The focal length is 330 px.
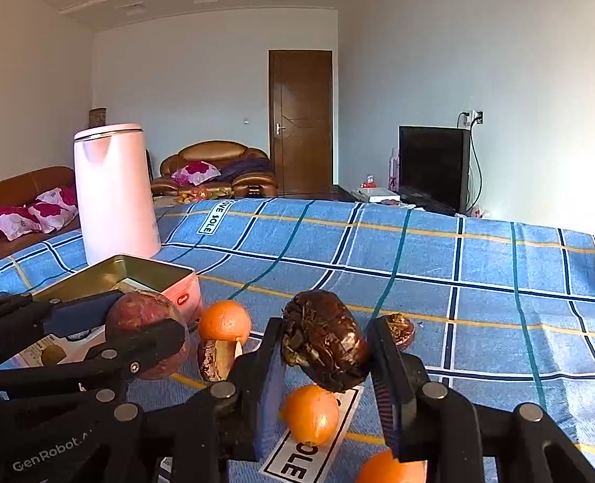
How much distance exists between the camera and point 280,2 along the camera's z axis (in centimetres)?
350.3

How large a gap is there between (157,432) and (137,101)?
4.749 m

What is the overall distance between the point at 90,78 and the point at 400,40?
4.082 meters

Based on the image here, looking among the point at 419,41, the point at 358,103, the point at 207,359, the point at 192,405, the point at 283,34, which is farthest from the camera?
the point at 283,34

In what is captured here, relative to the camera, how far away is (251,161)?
370.3cm

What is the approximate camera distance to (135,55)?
3595 millimetres

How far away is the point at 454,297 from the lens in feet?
1.095

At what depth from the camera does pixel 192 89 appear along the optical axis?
3888 millimetres

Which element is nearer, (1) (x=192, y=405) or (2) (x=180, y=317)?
(1) (x=192, y=405)

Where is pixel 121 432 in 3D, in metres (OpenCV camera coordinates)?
(-0.043, 0.044, 0.059)

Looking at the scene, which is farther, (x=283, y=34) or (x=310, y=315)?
(x=283, y=34)

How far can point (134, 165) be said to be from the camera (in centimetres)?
44.9

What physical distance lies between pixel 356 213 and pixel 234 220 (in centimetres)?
19.9

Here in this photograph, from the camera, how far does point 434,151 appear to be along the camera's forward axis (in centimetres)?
170.1

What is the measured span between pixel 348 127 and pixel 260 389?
417.7 centimetres

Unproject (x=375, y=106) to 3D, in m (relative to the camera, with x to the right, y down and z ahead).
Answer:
(0.751, -1.328, 2.951)

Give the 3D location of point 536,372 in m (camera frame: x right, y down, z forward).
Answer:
(0.193, 0.108, 0.199)

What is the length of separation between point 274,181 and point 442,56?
2235 mm

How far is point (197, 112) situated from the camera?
399.5 centimetres

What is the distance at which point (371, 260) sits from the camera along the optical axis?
413mm

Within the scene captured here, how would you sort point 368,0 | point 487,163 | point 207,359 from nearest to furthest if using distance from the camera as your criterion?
point 207,359 → point 487,163 → point 368,0

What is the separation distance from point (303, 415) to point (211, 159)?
387.9cm

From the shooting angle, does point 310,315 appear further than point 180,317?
No
